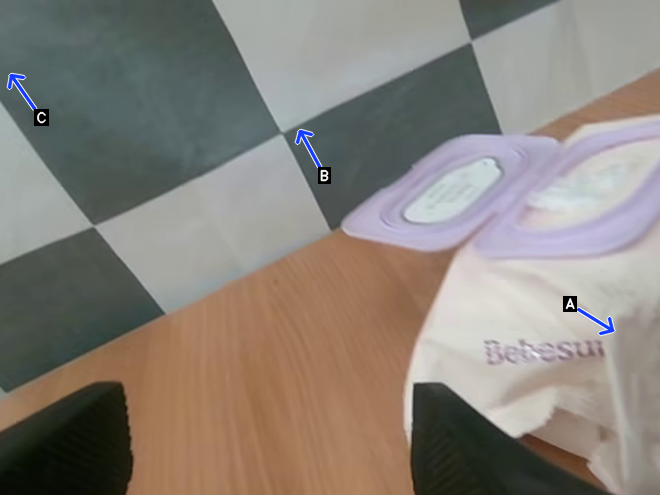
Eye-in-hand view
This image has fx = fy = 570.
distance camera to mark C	35.7 centimetres
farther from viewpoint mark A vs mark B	mark B
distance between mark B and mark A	29.4 centimetres
